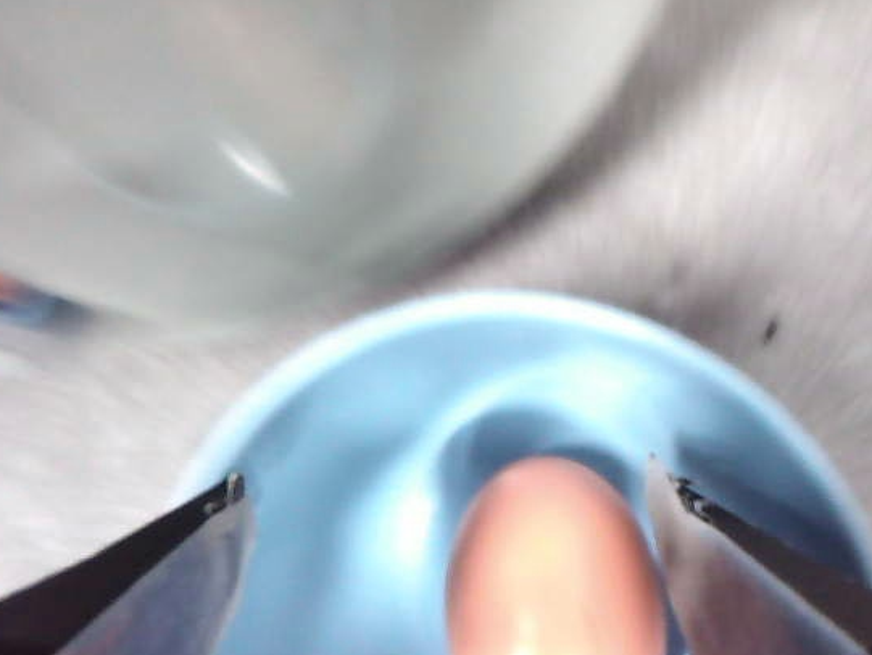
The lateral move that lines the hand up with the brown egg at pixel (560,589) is 0.8 inches right.
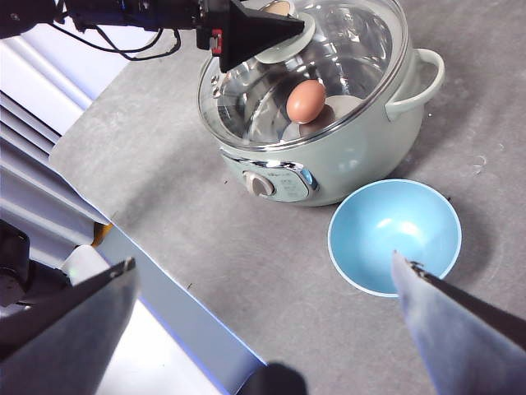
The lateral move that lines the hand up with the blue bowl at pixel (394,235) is 5.3 inches right.
